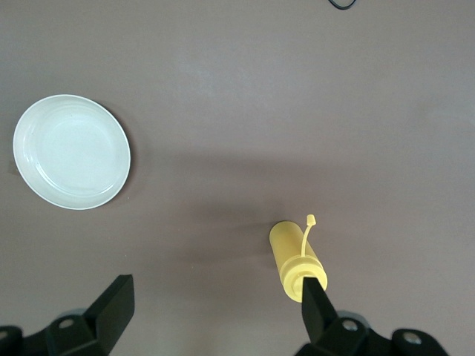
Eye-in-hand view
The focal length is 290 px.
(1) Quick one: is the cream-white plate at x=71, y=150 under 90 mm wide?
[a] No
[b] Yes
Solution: [a] No
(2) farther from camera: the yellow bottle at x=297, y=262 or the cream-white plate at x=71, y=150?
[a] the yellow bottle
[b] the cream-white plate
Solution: [b] the cream-white plate
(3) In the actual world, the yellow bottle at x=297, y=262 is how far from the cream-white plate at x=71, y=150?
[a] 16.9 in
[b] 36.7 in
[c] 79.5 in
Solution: [a] 16.9 in
